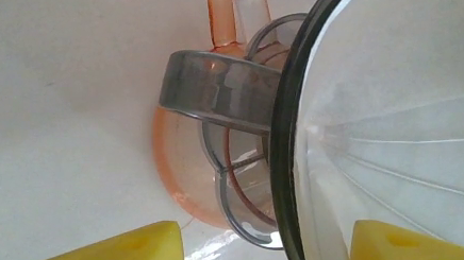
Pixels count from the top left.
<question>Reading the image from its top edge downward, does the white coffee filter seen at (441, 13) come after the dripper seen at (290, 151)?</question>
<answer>No</answer>
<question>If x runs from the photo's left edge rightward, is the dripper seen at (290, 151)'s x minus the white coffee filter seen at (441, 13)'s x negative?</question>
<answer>Yes</answer>
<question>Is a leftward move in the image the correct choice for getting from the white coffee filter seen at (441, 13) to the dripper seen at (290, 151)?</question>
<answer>Yes</answer>
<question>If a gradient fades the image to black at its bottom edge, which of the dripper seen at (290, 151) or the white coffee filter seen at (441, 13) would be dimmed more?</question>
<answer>The dripper</answer>
